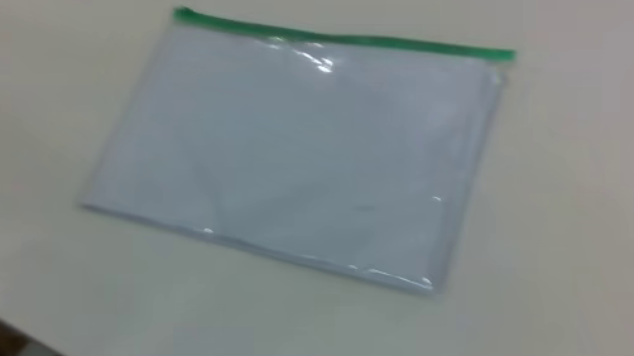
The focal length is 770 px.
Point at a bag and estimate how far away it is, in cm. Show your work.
Location: (305, 140)
Opposite edges: (135, 90), (473, 174)
Size in the image = sqrt((473 - 135)**2 + (174 - 90)**2) = 348 px
Physical size ~ 30.8 cm
Distance = focal length * physical size / size in the image = 770 * 30.8 / 348 = 68.1 cm
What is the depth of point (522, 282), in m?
0.570
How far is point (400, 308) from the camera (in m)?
0.573
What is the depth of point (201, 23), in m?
0.729
